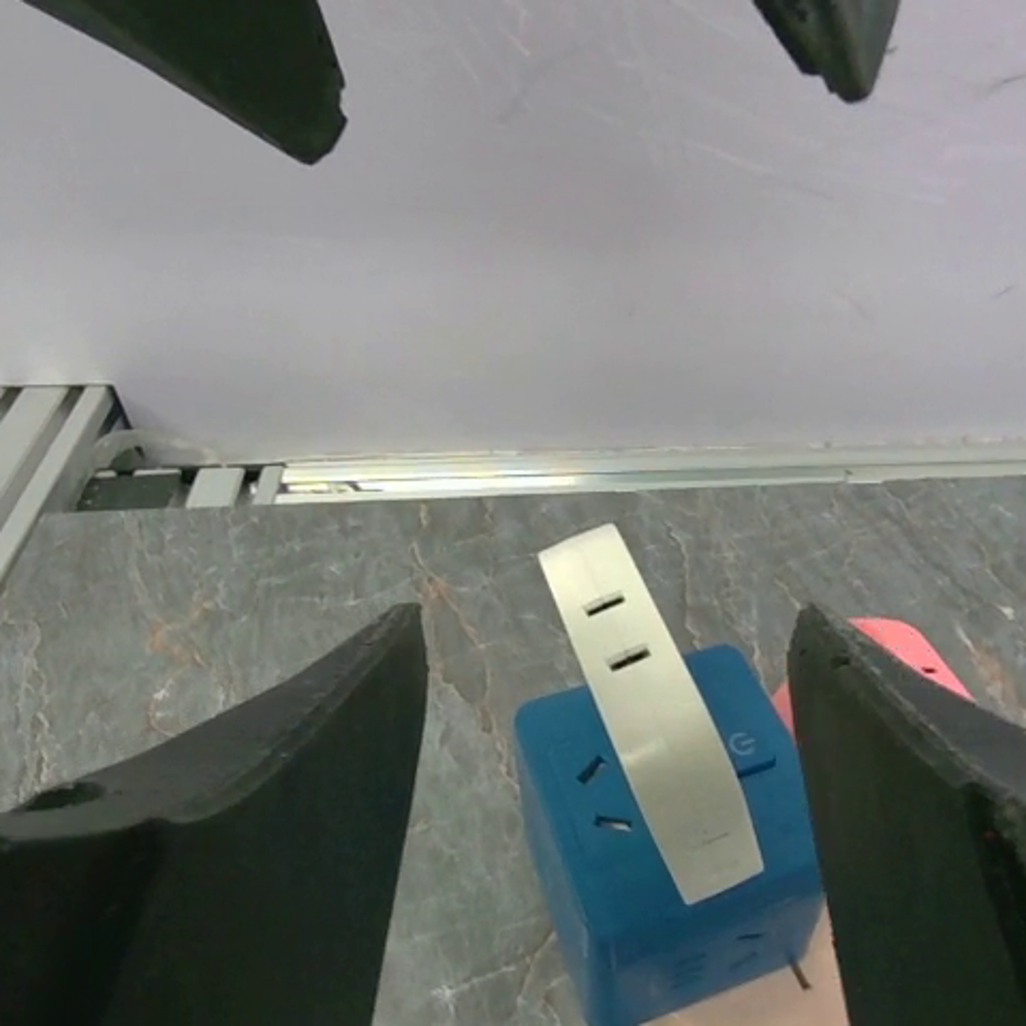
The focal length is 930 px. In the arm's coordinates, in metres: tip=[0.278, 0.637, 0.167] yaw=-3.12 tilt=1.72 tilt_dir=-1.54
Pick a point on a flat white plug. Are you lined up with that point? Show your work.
Flat white plug: pixel (653, 704)
Where the gripper would land if lowered straight down: (604, 663)
Error right in the picture ≈ 0.008 m
Error up in the picture ≈ -0.008 m
Picture right, in the arm's axes = (cos(yaw), sin(yaw)) = (cos(-3.12), sin(-3.12)) = (-1.000, -0.022)
Picture up, in the arm's axes = (-sin(yaw), cos(yaw)) = (0.022, -1.000)
Move = error right × picture right + error up × picture up = 0.008 × (-1.000, -0.022) + (-0.008) × (0.022, -1.000) = (-0.008, 0.008) m
Goal = tip + move = (0.278, 0.637) + (-0.008, 0.008) = (0.270, 0.645) m
Distance to move = √((-0.008)² + 0.008²) = 0.011 m
Lined up (within 0.02 m)? 0.011 < 0.02, so yes
